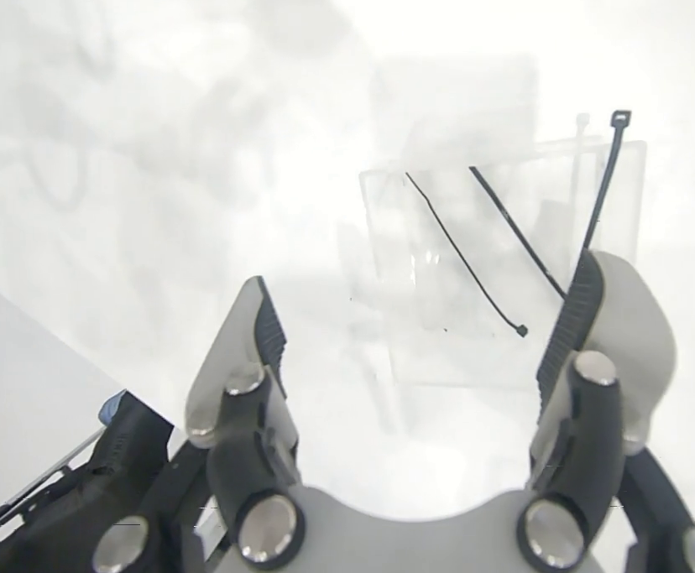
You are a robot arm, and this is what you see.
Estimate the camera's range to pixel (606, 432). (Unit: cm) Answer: Estimated at 6.5 cm.
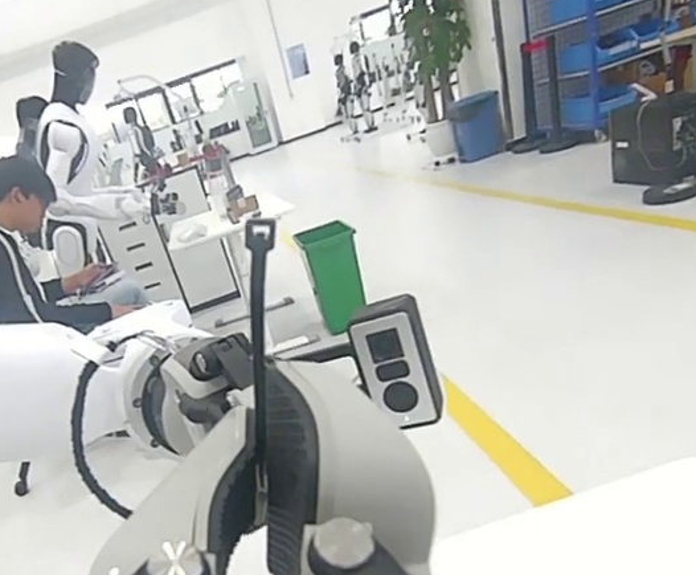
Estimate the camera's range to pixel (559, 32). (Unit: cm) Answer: Estimated at 483.3 cm.
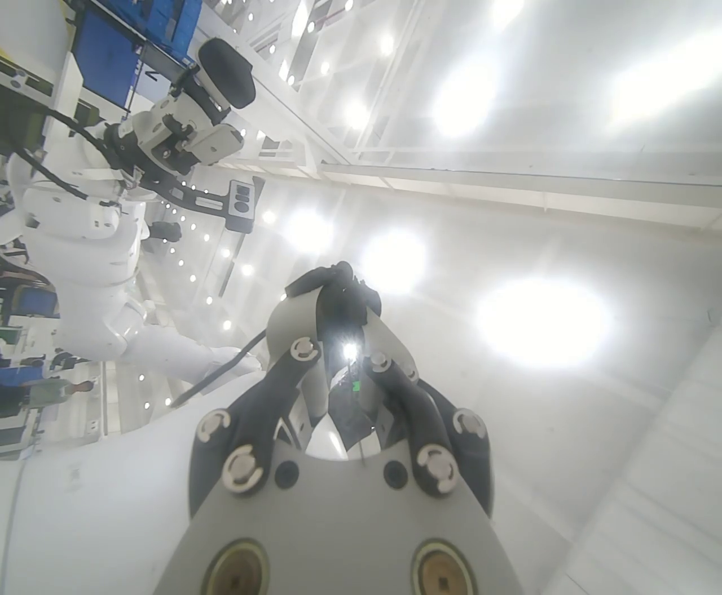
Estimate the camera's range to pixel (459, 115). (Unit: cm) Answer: Estimated at 275.0 cm.
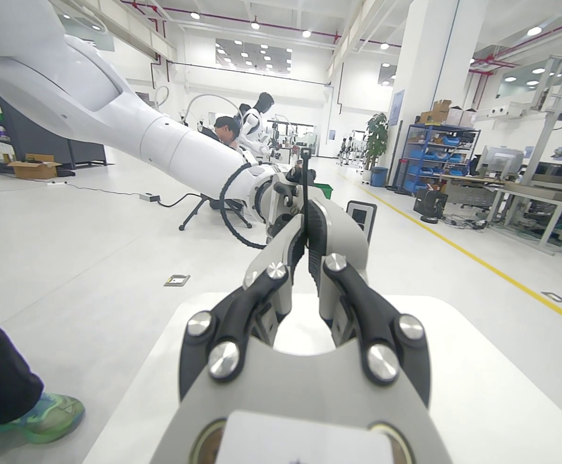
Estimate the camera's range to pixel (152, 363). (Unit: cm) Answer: Estimated at 34.3 cm.
